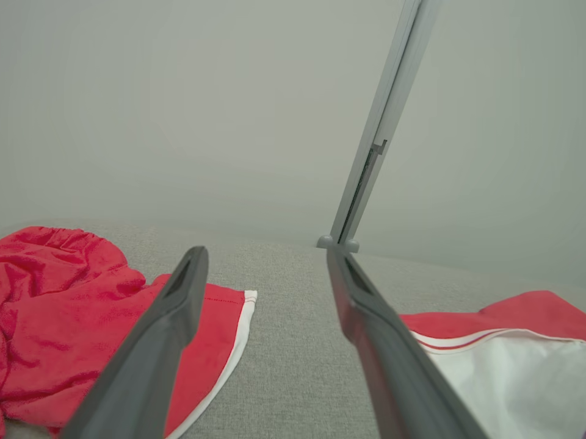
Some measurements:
- Depth comparison between the wall at [128, 122] and the shirt at [531, 378]: which is farther?
1) the wall 2) the shirt
- 1)
- Would pixel [463, 68] be farther from the viewpoint than pixel [472, 386]?
1) Yes 2) No
- 1)
- How far back from the lens is pixel [436, 349]?
1) 46.5 centimetres 2) 26.6 centimetres
- 2)
- Report the point-to-point distance between pixel [463, 68] and the wall at [128, 122].
1) 71.1 centimetres 2) 186.8 centimetres 3) 115.3 centimetres
- 1)
- Estimate depth: pixel [296, 375].
1) 15.2 centimetres 2) 22.5 centimetres 3) 10.3 centimetres 4) 33.2 centimetres
- 2)
